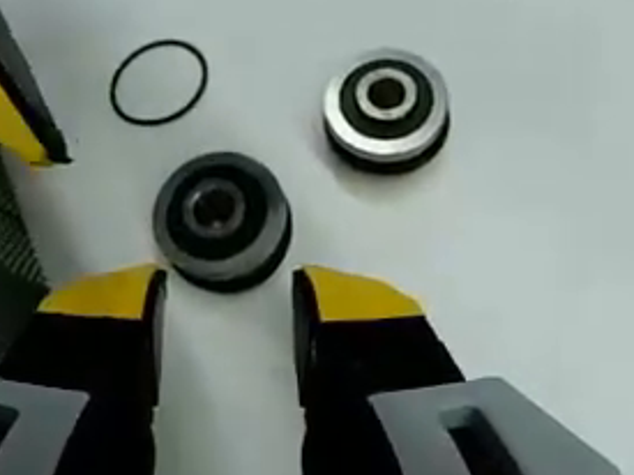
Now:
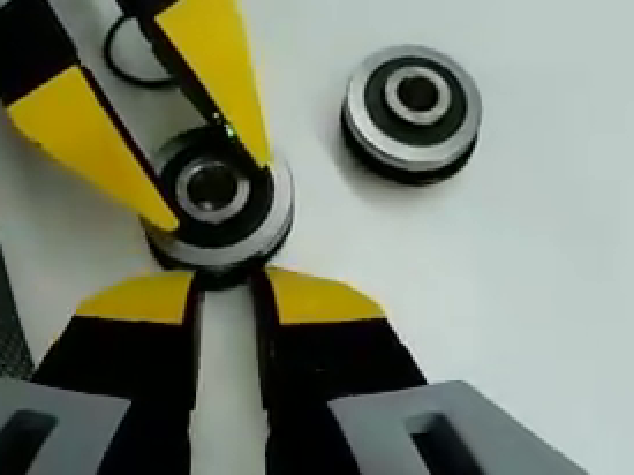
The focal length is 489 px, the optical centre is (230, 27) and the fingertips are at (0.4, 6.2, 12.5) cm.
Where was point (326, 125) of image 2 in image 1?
[312, 135]
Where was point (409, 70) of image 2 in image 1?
[376, 73]
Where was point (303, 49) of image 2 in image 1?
[280, 77]
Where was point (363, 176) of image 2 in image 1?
[349, 174]
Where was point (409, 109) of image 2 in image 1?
[379, 108]
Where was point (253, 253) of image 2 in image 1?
[264, 259]
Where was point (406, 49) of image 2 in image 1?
[373, 54]
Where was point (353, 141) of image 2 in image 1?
[336, 145]
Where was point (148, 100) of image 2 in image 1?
[149, 136]
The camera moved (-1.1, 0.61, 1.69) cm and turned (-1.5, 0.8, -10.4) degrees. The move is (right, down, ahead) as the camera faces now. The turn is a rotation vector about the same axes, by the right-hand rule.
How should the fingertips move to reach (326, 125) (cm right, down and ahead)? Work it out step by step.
In image 1: (312, 135)
Lens distortion: small
With the camera's turn undone = (312, 135) rotated by (1.5, -0.8, 10.4) degrees = (285, 134)
Disparity in x = 285 - 326 = -41 px
Pixels from centre = 285 - 230 = 55 px
Depth = (focal length * move right - pixels from centre * move ahead) / disparity = (489 * (-1.1) - 55 * 1.69) / (-41) = (-537.9 - 92.95) / (-41) = -630.85 / (-41) = 15.4 cm
Right of the camera = (x - centre x) * depth / focal length = (326 - 230) * 15.4 / 489 = 3.0 cm
Down from the camera = (y - centre y) * depth / focal length = (125 - 27) * 15.4 / 489 = 3.1 cm
Offset = (right, down, depth) - fingertips = (3.0, 3.1, 15.4) - (0.4, 6.2, 12.5) = (2.6, -3.1, 2.9) cm
Would the fingertips close on that exact spot? no
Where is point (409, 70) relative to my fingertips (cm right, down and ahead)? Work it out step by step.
In image 1: (376, 73)
Lens distortion: too large to triangulate
Estimated depth ≈ 13.6 cm
Right of the camera ≈ 5.2 cm
Down from the camera ≈ 1.2 cm
Offset = (right, down, depth) - fingertips = (5.2, 1.2, 13.6) - (0.4, 6.2, 12.5) = (4.8, -5.0, 1.1) cm
Would the fingertips close on that exact spot? no
